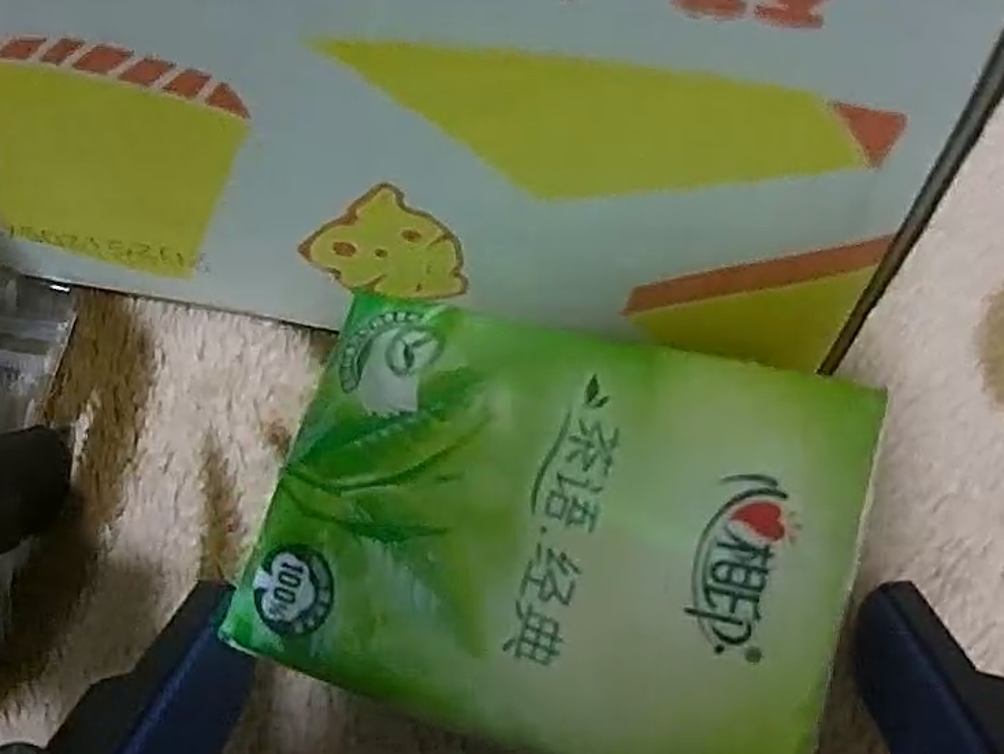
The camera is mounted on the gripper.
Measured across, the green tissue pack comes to 2.0 inches.
